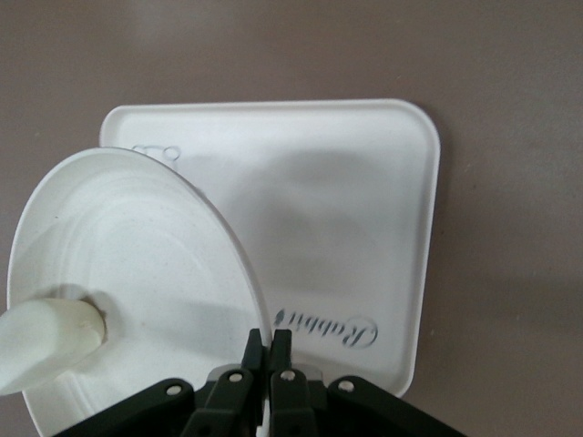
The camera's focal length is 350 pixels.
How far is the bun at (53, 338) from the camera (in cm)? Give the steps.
Physical size: about 4.9 cm
Endpoints: (53, 299), (53, 380)
Apparent size = 380 - 299 = 81 px
Depth = focal length * physical size / apparent size = 350 * 4.9 / 81 = 21.2 cm
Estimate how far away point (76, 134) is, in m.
0.372
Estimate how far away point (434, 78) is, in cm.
22.2
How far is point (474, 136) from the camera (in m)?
0.218
